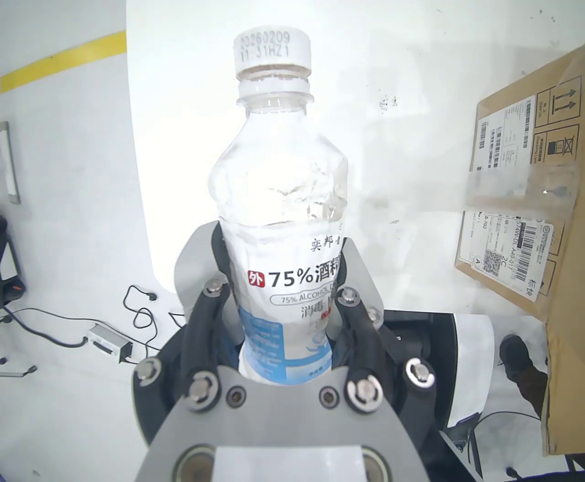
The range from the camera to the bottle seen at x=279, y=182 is 7.9 centimeters.
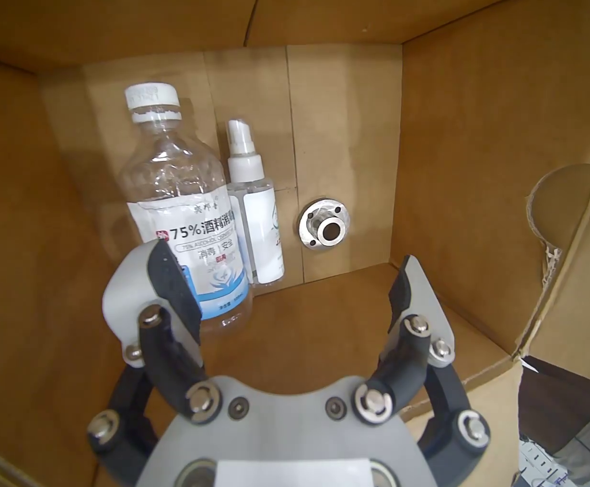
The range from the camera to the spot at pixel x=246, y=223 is 18.4 centimeters.
